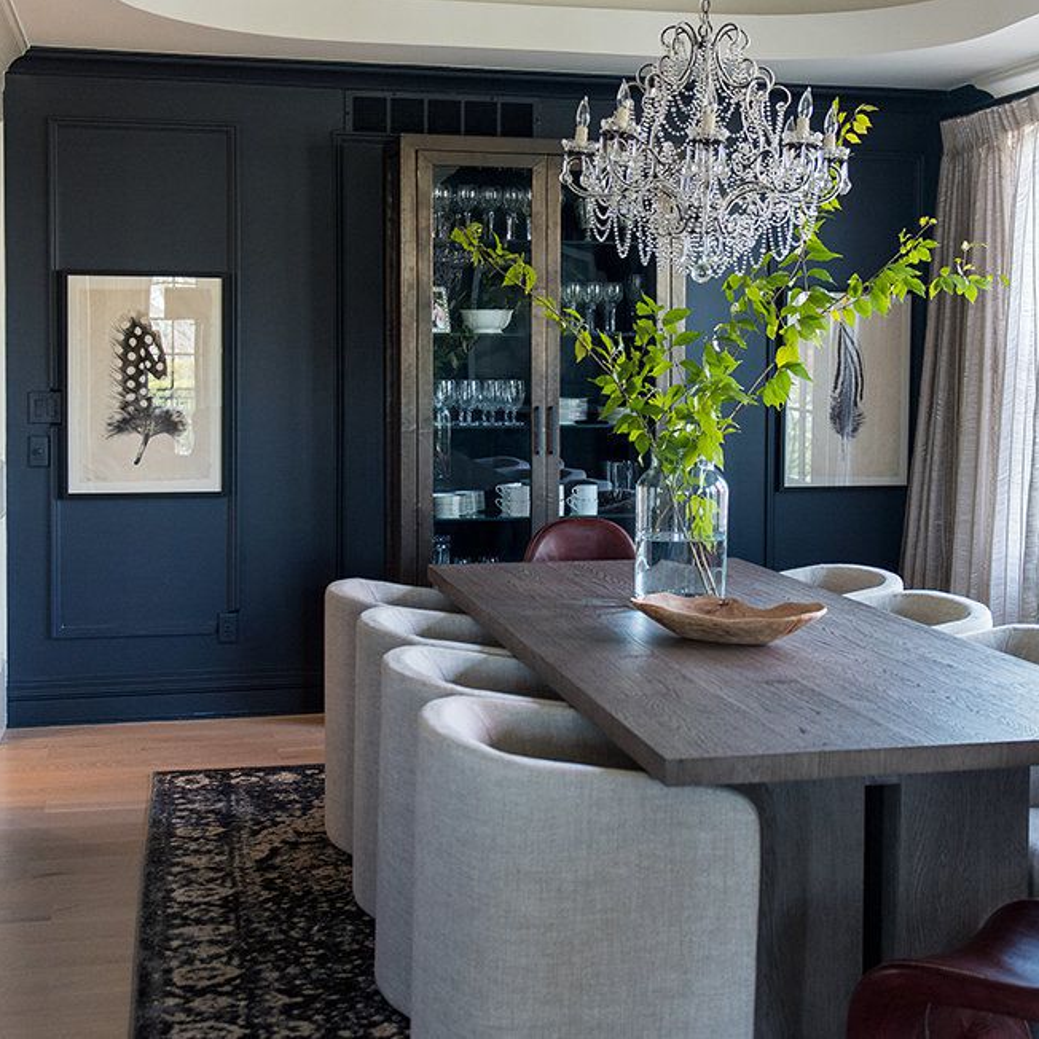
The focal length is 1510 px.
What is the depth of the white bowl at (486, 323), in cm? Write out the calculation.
Edge pixels: (459, 314), (513, 314)
Actual span ~ 20.6 cm
Span in the image = 513 - 459 = 54 px
Depth = focal length * actual span / span in the image = 1510 * 20.6 / 54 = 576.0 cm
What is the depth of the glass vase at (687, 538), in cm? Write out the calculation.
Edge pixels: (695, 466), (694, 596)
Actual span ~ 29.9 cm
Span in the image = sqrt((695 - 694)**2 + (596 - 466)**2) = 130 px
Depth = focal length * actual span / span in the image = 1510 * 29.9 / 130 = 347.3 cm
